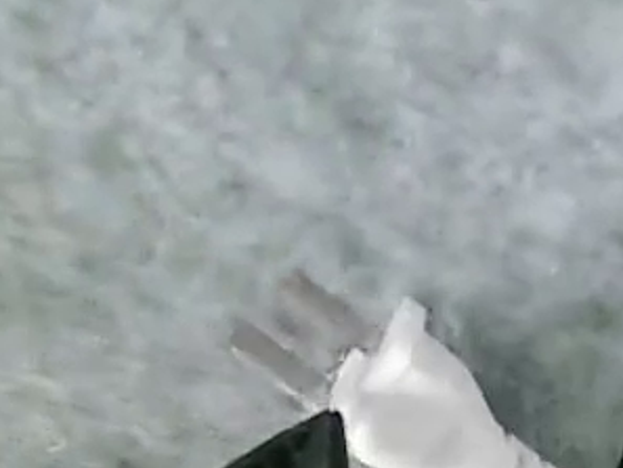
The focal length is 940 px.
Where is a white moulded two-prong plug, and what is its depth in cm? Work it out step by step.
Position in the image: (418, 420)
Edge pixels: (362, 464), (456, 359)
Size in the image = sqrt((456 - 362)^2 + (464 - 359)^2) = 141 px
Physical size: about 1.9 cm
Distance = focal length * physical size / size in the image = 940 * 1.9 / 141 = 12.7 cm
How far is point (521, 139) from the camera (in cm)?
12.3
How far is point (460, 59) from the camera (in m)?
0.119
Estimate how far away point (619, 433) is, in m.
0.143
